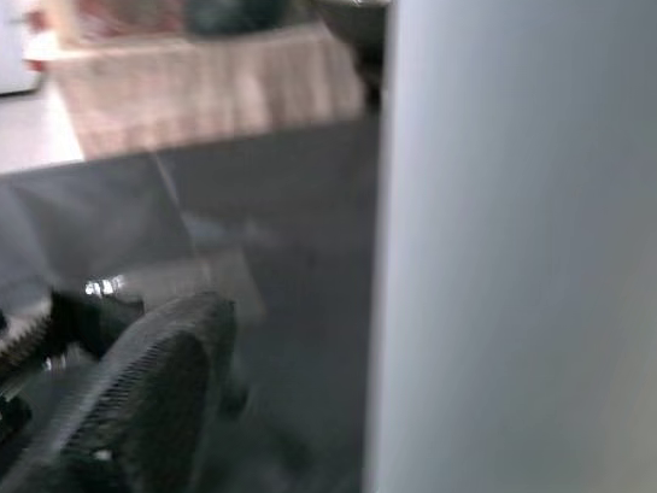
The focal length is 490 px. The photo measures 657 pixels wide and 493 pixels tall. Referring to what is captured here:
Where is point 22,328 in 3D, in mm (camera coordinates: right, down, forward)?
(-114, 31, 187)

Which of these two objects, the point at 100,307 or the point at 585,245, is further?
the point at 100,307

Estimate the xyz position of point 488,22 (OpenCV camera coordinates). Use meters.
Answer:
(0.014, -0.020, 0.043)

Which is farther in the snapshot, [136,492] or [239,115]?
[239,115]

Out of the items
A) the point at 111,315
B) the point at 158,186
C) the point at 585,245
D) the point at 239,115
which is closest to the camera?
the point at 585,245

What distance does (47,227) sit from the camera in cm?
32.8

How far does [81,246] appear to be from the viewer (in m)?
0.307

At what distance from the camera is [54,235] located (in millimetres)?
320

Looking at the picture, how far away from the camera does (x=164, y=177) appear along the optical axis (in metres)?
0.380

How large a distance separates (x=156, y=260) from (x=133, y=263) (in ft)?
0.044

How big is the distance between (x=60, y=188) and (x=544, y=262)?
39.6 centimetres

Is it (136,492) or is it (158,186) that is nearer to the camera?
(136,492)

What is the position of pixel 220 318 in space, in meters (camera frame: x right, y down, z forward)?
(-0.019, 0.013, 0.085)

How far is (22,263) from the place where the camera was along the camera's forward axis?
29.8 cm

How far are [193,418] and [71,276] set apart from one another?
245mm

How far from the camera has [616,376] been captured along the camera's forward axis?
5.3 centimetres

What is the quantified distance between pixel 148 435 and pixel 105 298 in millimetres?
149

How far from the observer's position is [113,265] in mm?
287

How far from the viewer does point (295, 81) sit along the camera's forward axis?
0.870 metres

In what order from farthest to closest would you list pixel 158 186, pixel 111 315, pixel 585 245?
pixel 158 186
pixel 111 315
pixel 585 245

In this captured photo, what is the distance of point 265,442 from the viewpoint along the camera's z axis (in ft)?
0.561

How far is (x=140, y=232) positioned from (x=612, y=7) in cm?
31.2

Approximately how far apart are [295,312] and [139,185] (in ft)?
0.671
